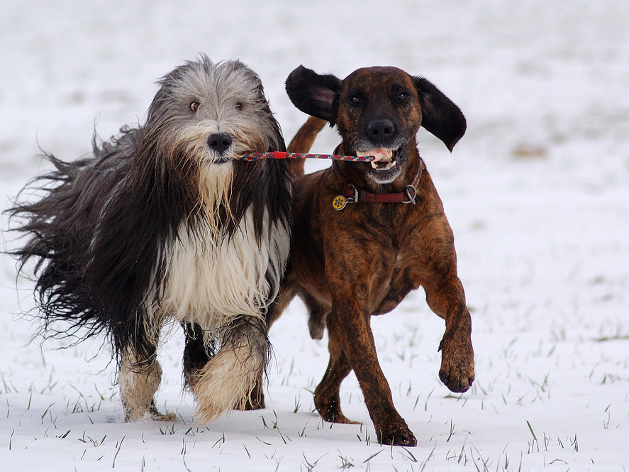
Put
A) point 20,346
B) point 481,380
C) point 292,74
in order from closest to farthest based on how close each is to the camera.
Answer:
point 292,74 → point 481,380 → point 20,346

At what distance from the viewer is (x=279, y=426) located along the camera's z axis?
8908mm

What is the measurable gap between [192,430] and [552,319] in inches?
293

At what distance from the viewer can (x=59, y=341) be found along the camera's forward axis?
14.3 meters

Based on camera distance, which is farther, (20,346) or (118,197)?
(20,346)

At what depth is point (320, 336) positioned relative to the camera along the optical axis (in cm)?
1034

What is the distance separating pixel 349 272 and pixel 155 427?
1.29 m

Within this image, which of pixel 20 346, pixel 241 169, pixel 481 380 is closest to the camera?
pixel 241 169

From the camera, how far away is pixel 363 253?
8.40 metres

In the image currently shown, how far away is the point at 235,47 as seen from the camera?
61.5m

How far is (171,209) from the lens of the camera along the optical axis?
8.09m

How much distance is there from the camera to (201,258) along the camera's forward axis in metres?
8.18

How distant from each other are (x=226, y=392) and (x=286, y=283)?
62.2 inches

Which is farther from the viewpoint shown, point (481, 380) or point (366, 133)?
point (481, 380)

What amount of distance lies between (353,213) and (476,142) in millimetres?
32696

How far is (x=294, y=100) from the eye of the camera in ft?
30.6

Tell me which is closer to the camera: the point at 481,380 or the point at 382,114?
the point at 382,114

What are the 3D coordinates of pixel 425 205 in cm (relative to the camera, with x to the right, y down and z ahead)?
(56, -15, 861)

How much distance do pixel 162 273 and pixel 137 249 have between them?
17cm

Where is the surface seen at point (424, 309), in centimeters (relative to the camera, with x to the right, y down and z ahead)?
(112, 75, 1752)

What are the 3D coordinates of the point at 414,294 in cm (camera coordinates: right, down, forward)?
(114, 67, 1952)

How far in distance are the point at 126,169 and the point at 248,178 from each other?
1.10 m

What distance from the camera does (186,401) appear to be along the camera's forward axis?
35.2 feet
